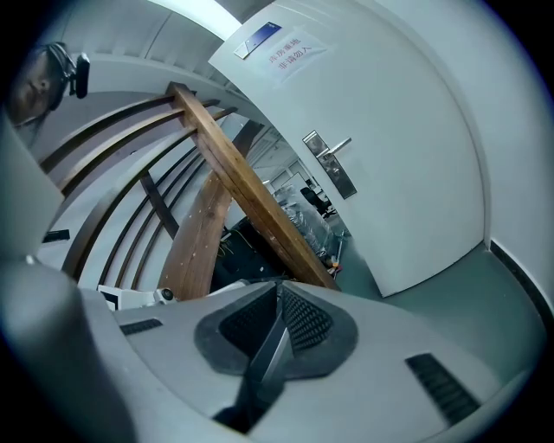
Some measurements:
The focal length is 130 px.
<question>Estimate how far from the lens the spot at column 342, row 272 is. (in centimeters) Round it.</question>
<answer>Estimated at 126 cm.</answer>
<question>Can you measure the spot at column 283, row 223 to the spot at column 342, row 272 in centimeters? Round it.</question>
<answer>I'd say 97 cm.</answer>
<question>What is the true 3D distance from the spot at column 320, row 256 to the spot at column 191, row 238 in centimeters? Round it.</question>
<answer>The distance is about 123 cm.</answer>
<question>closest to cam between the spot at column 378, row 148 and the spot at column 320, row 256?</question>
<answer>Pretty sure it's the spot at column 378, row 148.</answer>
